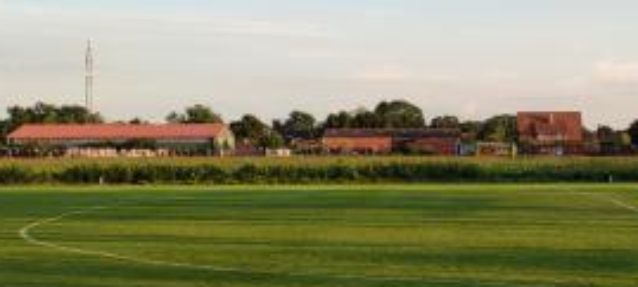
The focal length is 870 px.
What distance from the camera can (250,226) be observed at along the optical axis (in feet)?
64.4

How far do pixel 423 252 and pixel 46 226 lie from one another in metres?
9.89

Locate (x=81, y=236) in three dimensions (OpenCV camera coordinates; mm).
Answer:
(-4730, 1865, 17994)

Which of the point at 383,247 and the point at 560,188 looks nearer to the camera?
the point at 383,247

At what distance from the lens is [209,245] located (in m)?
15.8

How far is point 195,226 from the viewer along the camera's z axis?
19.7 metres

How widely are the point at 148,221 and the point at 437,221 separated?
6.89 m

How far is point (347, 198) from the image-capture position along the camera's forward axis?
30841 mm

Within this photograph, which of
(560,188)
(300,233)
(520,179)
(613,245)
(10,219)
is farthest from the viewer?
(520,179)

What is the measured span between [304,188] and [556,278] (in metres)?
29.3

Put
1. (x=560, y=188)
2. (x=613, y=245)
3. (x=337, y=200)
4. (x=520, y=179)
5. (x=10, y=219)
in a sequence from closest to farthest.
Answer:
1. (x=613, y=245)
2. (x=10, y=219)
3. (x=337, y=200)
4. (x=560, y=188)
5. (x=520, y=179)

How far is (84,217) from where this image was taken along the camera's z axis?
2316 cm

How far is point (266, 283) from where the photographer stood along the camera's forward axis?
11.2 meters

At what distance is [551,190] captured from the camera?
113 ft

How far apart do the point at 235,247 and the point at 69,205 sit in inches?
574

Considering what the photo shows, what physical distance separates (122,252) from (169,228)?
4.29 m

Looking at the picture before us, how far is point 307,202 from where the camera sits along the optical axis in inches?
1113

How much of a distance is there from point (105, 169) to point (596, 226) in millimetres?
35051

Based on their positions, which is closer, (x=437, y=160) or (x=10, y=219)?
(x=10, y=219)

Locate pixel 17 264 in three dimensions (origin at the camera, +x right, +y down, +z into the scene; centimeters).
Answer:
(-448, 182, 1350)

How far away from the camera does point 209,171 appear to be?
48145mm

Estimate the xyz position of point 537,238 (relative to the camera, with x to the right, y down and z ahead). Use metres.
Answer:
(4.12, 1.79, 16.16)

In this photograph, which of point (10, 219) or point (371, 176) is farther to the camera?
point (371, 176)
